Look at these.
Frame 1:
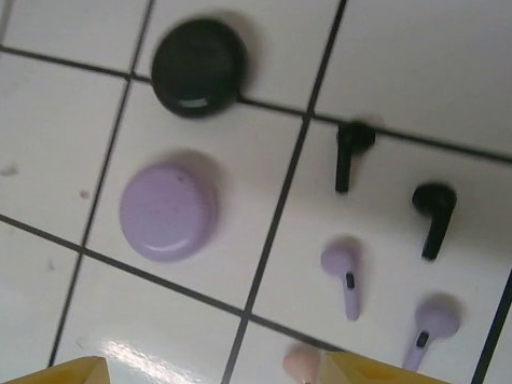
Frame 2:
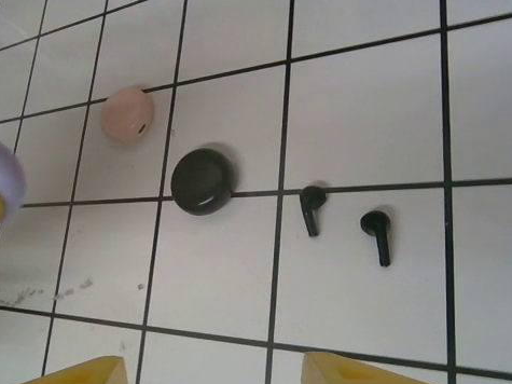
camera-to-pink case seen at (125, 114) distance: 35 cm.
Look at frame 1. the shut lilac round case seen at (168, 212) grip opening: 5 cm.
